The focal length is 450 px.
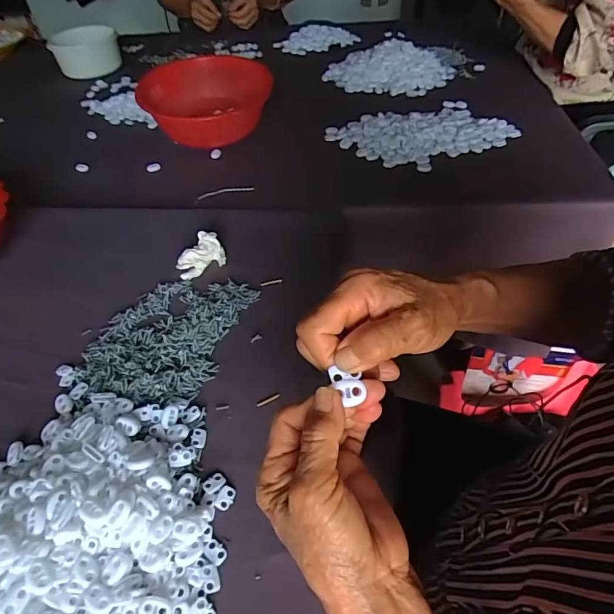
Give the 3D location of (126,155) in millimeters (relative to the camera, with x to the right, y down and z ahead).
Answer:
(-321, -270, 794)

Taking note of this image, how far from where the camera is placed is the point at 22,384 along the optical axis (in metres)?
0.462

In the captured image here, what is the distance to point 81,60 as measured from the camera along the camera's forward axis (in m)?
1.074

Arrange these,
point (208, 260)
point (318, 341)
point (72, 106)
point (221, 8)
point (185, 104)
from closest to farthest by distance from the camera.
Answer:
point (318, 341) < point (208, 260) < point (185, 104) < point (72, 106) < point (221, 8)

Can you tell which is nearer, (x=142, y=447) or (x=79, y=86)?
(x=142, y=447)

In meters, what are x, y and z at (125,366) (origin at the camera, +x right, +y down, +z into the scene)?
(-0.185, 0.060, 0.455)

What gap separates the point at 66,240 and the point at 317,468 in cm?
54.2

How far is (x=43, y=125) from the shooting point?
0.899 metres

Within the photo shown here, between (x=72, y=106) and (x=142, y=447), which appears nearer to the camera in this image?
(x=142, y=447)

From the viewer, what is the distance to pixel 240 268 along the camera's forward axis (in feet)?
1.821

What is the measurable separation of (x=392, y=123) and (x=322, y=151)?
0.137m

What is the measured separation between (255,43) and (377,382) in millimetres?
1186

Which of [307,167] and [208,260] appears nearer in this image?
[208,260]

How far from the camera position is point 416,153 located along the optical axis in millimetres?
740

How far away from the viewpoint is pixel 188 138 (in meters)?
0.771

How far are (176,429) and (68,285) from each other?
26.9 cm

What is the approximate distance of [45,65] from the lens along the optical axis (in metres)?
1.102

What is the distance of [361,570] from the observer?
0.211m

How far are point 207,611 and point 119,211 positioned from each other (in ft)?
1.778

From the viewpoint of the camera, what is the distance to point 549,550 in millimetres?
213

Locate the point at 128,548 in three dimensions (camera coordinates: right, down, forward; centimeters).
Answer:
(-13.3, 18.0, 33.3)

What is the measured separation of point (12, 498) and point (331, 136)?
706 millimetres

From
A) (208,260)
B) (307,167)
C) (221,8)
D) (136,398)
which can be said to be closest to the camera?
(136,398)
